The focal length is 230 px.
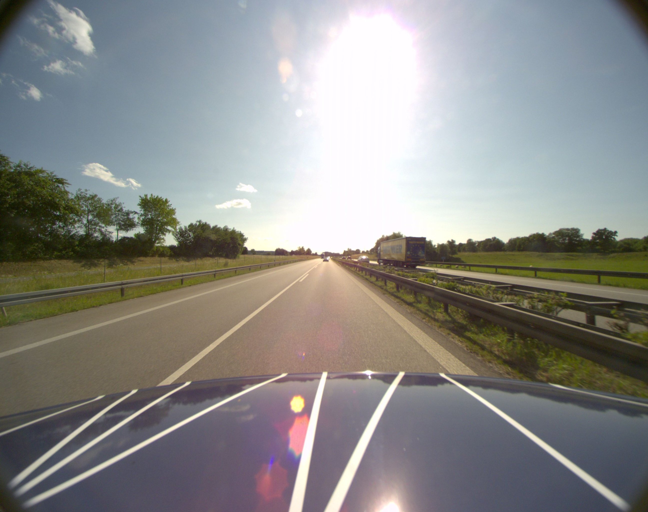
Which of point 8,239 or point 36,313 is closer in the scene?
point 36,313

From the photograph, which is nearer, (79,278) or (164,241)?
(79,278)

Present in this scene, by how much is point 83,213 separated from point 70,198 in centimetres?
360

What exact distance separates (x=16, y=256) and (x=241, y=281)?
28.6 m

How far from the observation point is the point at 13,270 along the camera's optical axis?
23.5 m

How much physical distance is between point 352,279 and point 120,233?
4301 cm

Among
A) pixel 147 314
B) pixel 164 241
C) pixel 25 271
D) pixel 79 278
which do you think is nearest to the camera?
pixel 147 314

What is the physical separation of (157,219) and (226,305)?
151 feet

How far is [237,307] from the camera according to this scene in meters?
7.79

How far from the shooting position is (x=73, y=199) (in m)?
29.6

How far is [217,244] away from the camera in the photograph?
7091 cm

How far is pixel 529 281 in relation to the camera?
1561cm

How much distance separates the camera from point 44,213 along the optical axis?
26.1m

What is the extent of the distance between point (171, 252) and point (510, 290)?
58234 millimetres

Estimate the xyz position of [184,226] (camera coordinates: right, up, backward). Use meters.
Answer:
(-34.69, 7.78, -56.09)

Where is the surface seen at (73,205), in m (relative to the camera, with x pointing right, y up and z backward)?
(-31.35, 6.58, -28.39)

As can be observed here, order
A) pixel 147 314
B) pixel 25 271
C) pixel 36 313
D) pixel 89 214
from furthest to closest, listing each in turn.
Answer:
pixel 89 214 → pixel 25 271 → pixel 36 313 → pixel 147 314

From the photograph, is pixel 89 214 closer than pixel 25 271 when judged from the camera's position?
No

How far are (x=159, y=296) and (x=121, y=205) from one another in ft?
130

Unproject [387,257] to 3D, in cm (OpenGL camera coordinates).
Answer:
(1027, 10, -3779)

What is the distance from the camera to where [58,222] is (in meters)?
28.2

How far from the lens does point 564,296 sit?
942cm

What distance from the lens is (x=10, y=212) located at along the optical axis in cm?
2252
